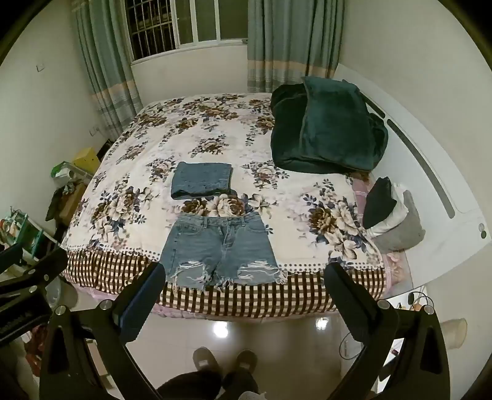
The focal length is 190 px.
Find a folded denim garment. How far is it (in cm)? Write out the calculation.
Location: (201, 181)
Edge pixels: (171, 180), (230, 181)
Size in pixels = sqrt((230 - 171)**2 + (181 - 180)**2) = 59 px
True size ~ 31.0 cm
Depth = focal length * true size / size in pixels = 190 * 31.0 / 59 = 99.8 cm
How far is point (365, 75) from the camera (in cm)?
97.9
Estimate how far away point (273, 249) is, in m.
0.760
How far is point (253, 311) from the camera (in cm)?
63.6
